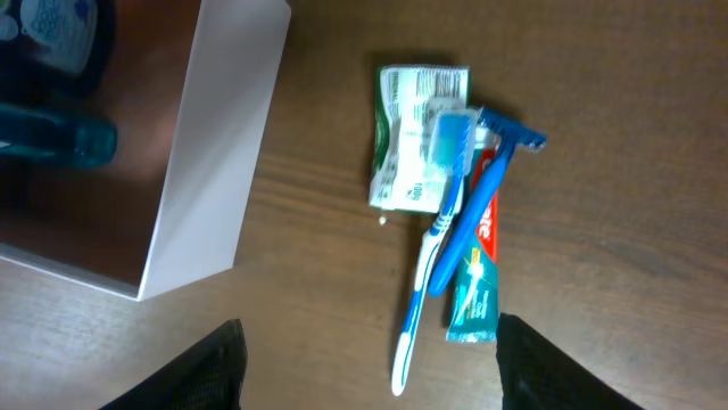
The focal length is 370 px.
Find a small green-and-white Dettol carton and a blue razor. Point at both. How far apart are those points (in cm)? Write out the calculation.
Small green-and-white Dettol carton: pixel (421, 90), depth: about 21.9 cm
Blue razor: pixel (516, 136), depth: about 21.1 cm
Gap in the image plane: about 6.1 cm
Depth gap = 21.9 - 21.1 = 0.8 cm
Straight-line distance = sqrt(gap in the image plane^2 + depth gap^2) = sqrt(6.1^2 + 0.8^2) = 6.2 cm
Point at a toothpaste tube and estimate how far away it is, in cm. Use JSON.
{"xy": [473, 325], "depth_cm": 23.3}
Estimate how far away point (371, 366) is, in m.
0.26
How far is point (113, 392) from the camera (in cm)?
29.2
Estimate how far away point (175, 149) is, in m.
0.18
